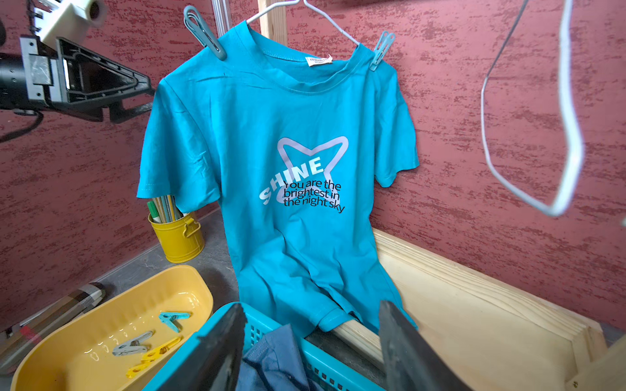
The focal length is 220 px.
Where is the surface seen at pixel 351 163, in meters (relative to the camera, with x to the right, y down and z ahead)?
(0.081, -0.050, 0.422)

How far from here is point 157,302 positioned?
442 millimetres

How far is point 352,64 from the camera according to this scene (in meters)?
0.36

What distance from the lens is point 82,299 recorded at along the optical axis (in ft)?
1.40

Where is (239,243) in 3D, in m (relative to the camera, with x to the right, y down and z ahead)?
(-0.137, 0.095, 0.434)

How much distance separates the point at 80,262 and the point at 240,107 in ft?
1.88

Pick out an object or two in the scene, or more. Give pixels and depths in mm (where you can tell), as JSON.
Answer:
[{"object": "yellow tray", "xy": [176, 291], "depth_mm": 459}, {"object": "blurred wire hanger", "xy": [573, 135]}]

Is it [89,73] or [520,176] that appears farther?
[520,176]

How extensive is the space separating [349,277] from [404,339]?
424 mm

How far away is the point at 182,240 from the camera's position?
51.6 cm

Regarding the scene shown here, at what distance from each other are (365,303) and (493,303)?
24.4 centimetres

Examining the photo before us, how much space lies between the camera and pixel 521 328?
38.7 cm

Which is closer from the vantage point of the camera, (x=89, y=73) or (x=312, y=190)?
(x=89, y=73)

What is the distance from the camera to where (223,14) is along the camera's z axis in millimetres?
616

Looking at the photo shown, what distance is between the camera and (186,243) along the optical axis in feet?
1.73

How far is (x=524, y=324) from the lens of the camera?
39.4 centimetres

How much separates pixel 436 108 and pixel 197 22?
1.330 feet

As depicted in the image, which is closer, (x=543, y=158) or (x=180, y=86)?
(x=180, y=86)
